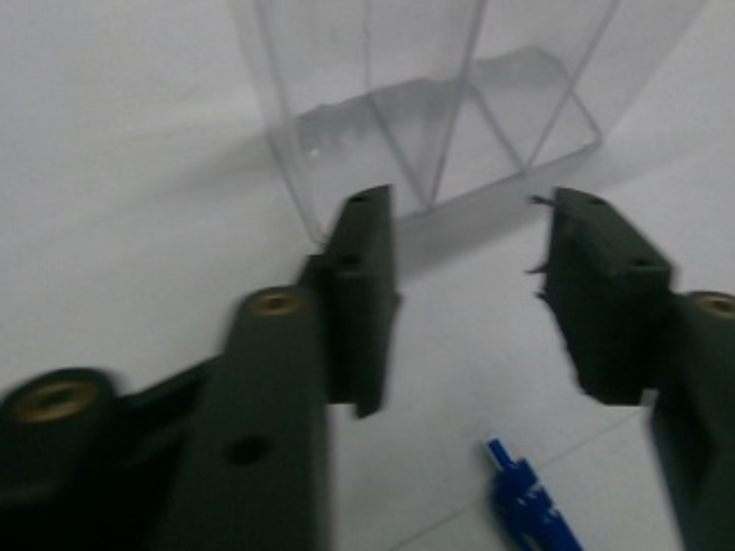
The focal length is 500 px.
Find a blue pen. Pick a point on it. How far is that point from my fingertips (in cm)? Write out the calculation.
Where the fingertips would meet: at (460, 254), depth ≈ 10.8 cm
Blue pen: at (529, 515), depth ≈ 14.1 cm
Forward = object depth - fingertip depth = 14.1 - 10.8 = 3.3 cm
Right of the fingertips ≈ 2.1 cm
Down from the fingertips ≈ 7.3 cm
Straight-line distance = sqrt(forward^2 + right^2 + down^2) = sqrt(3.3^2 + 2.1^2 + 7.3^2) = 8.3 cm
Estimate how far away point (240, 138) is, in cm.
18.3
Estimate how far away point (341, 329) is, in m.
0.086
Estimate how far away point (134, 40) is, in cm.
19.3
